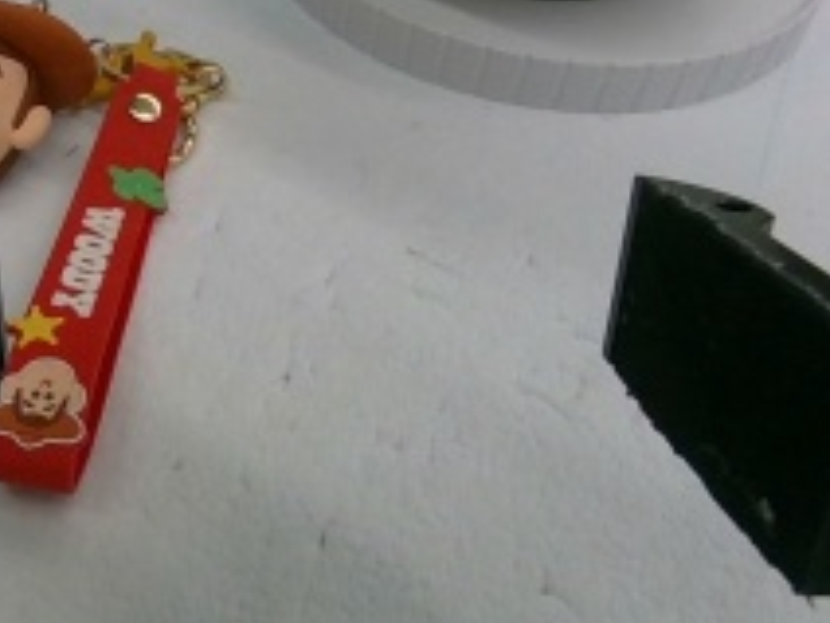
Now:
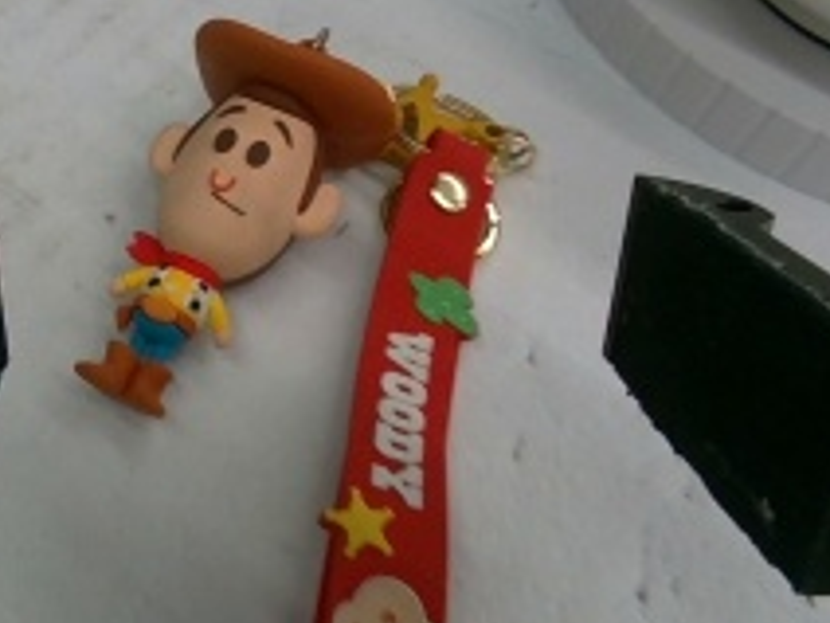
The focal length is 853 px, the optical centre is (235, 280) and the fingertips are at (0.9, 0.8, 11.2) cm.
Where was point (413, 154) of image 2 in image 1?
[121, 84]
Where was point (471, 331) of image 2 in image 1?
[161, 206]
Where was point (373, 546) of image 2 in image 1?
[44, 340]
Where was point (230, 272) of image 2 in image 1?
out of view
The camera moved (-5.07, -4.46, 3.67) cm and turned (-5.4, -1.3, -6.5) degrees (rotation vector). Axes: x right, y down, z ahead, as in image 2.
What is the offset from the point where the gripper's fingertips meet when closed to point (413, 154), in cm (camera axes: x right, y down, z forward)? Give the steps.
Same point in image 1: (121, 84)
Lens distortion: small
Without the rotation = (121, 84) rotated by (5.4, 1.3, 6.5) degrees = (166, -13)
Disparity in x = 166 - 413 = -247 px
Pixels from centre = 166 - 235 = -69 px
Depth = (focal length × move right - pixels from centre × move ahead) / disparity = (853 × (-5.07) - (-69) × 3.67) / (-247) = (-4324.71 - (-253.23)) / (-247) = -4071.48 / (-247) = 16.5 cm
Right of the camera = (x - centre x) × depth / focal length = (413 - 235) × 16.5 / 853 = 3.4 cm
Down from the camera = (y - centre y) × depth / focal length = (154 - 280) × 16.5 / 853 = -2.4 cm
Offset = (right, down, depth) - fingertips = (3.4, -2.4, 16.5) - (0.9, 0.8, 11.2) = (2.5, -3.2, 5.3) cm
Between the fingers? no
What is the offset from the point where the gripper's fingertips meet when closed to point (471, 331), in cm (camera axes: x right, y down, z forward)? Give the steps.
Same point in image 1: (161, 206)
Lens distortion: small
Without the rotation = (161, 206) rotated by (5.4, 1.3, 6.5) degrees = (193, 118)
Disparity in x = 193 - 471 = -278 px
Pixels from centre = 193 - 235 = -42 px
Depth = (focal length × move right - pixels from centre × move ahead) / disparity = (853 × (-5.07) - (-42) × 3.67) / (-278) = (-4324.71 - (-154.14)) / (-278) = -4170.57 / (-278) = 15.0 cm
Right of the camera = (x - centre x) × depth / focal length = (471 - 235) × 15.0 / 853 = 4.2 cm
Down from the camera = (y - centre y) × depth / focal length = (331 - 280) × 15.0 / 853 = 0.9 cm
Offset = (right, down, depth) - fingertips = (4.2, 0.9, 15.0) - (0.9, 0.8, 11.2) = (3.3, 0.1, 3.8) cm
Between the fingers? no
